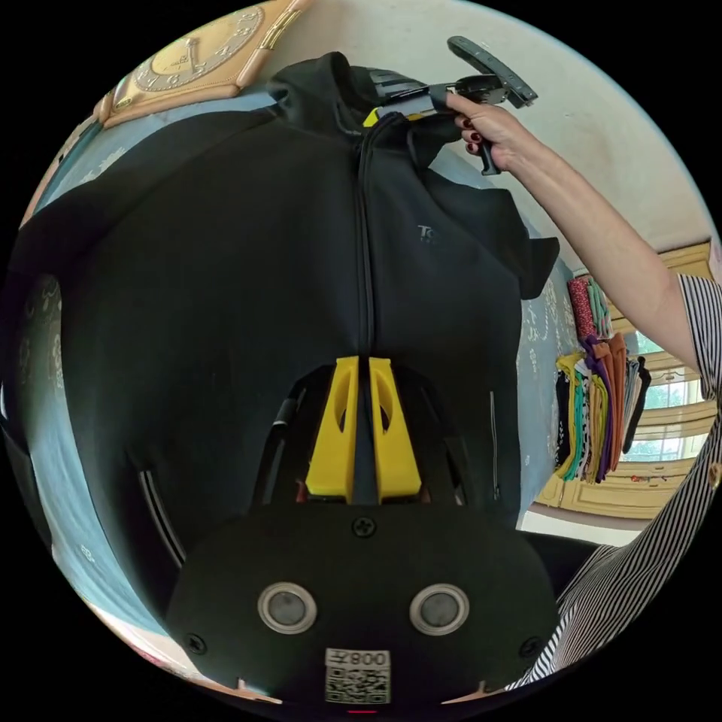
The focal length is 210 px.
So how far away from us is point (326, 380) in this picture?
109 mm or so.
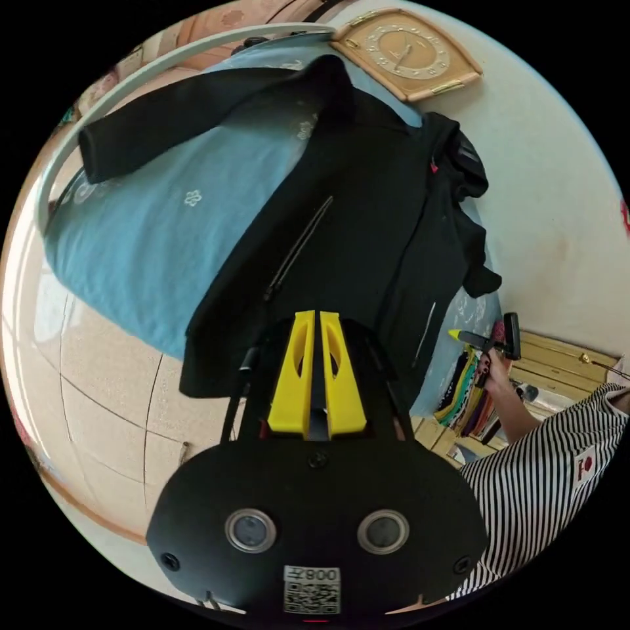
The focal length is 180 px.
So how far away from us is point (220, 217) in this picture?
179 mm or so.
